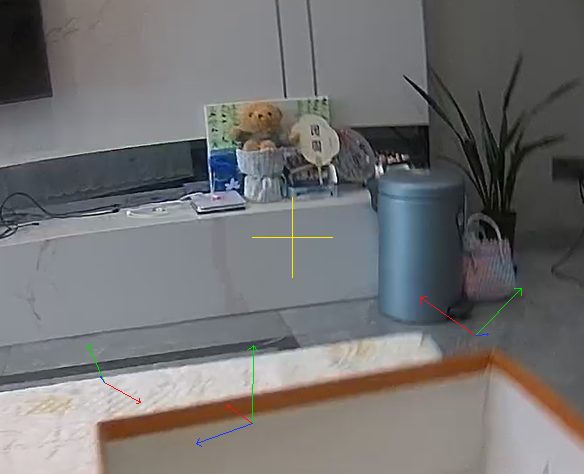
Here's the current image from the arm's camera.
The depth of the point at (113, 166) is 2.0 metres.
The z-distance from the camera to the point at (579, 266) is 2.2 metres.
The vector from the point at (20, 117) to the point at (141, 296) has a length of 0.6 metres.
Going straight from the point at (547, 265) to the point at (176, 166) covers 1.3 metres.
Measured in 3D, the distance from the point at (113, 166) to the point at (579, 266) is 1.6 metres.
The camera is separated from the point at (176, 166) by 2.0 metres.
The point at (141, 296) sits 1.8 metres from the camera.
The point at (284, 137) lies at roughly 2.0 metres from the camera.
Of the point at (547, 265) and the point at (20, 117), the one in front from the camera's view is the point at (20, 117).
